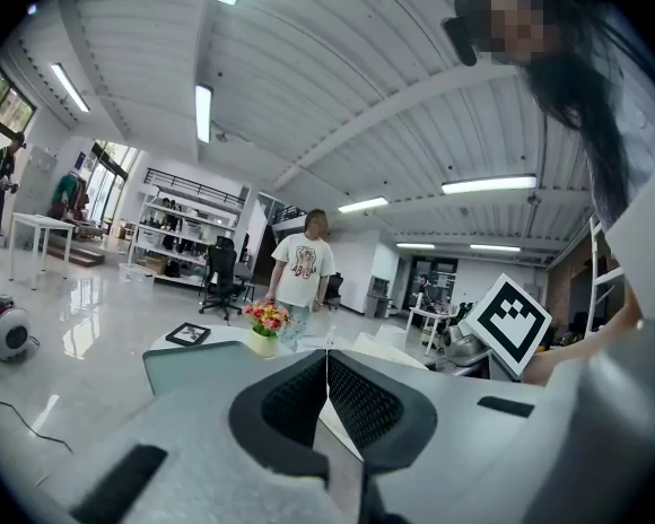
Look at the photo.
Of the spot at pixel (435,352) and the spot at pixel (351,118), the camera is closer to the spot at pixel (351,118).
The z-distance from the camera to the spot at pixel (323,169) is 2.99 m.
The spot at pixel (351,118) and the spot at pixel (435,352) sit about 4.03 m from each other.
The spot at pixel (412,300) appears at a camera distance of 4.99 m.
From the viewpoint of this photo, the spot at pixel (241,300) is 3.12 m away.
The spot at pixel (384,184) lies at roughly 2.96 m from the camera.
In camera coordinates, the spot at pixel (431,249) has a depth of 4.88 m.
